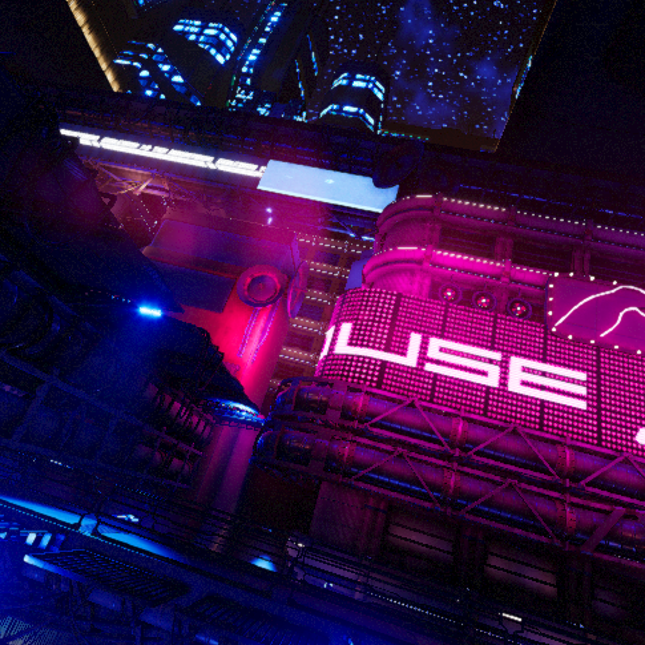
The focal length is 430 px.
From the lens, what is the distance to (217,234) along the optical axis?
40358 millimetres

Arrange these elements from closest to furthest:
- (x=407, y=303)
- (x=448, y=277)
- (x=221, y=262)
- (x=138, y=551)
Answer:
(x=138, y=551)
(x=407, y=303)
(x=448, y=277)
(x=221, y=262)

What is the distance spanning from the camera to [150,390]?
21794mm

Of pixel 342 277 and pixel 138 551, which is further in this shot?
pixel 342 277

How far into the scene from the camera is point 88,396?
54.8 ft

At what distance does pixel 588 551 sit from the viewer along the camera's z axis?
59.8 feet

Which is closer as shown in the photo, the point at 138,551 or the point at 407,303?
the point at 138,551

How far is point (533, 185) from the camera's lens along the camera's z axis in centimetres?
3875

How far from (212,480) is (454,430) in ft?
65.3

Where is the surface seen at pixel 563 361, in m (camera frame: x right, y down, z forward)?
(13.44, 2.06, 23.83)

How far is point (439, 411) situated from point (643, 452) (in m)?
9.98

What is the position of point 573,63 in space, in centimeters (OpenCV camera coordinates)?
(2945, -3052, 4808)

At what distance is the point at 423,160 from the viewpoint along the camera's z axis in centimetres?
3182

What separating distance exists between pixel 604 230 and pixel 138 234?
49944 millimetres

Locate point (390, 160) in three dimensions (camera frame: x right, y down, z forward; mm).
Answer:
(5784, -13928, 35473)

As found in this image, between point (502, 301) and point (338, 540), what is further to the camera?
point (502, 301)

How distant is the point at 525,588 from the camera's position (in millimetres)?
21333

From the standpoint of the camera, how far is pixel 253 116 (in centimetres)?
4130

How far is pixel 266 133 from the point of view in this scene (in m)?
41.9

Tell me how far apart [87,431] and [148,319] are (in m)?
6.37

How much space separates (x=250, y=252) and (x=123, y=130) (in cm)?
2163

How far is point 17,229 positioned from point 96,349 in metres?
7.06

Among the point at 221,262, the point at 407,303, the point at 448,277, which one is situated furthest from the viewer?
the point at 221,262
